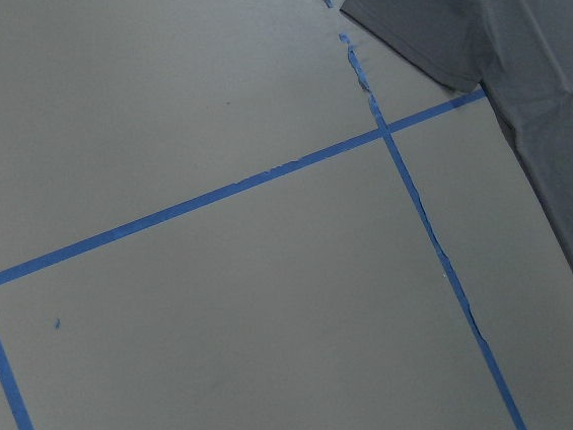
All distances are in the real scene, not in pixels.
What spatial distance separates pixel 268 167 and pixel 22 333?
255 mm

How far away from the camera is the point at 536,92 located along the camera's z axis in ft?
1.81

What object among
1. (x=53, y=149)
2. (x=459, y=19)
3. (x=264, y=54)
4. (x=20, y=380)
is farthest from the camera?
(x=459, y=19)

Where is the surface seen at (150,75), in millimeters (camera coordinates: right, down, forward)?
(-128, -131, 441)

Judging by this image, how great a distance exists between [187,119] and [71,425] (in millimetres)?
281

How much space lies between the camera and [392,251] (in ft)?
1.55

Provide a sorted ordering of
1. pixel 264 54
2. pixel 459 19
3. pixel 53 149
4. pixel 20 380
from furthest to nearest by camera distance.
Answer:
pixel 459 19, pixel 264 54, pixel 53 149, pixel 20 380

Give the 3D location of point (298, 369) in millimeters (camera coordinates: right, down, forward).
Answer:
(11, 140, 429)

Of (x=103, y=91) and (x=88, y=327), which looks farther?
(x=103, y=91)

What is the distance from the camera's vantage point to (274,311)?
1.418 feet

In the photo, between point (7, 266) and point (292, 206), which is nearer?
point (7, 266)

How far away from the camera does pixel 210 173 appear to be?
439 mm

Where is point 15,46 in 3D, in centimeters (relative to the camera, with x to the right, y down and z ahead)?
(-24.2, -15.1, 41.4)

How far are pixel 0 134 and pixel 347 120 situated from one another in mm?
322

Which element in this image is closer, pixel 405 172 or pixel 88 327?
pixel 88 327

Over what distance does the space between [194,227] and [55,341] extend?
14.8 cm

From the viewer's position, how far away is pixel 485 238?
1.647ft

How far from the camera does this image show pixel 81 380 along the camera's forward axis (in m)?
0.38

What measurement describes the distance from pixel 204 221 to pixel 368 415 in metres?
0.23

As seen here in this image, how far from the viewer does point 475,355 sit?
18.73 inches

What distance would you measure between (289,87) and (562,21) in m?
0.36

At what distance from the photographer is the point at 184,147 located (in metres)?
0.44

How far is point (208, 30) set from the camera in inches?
18.25
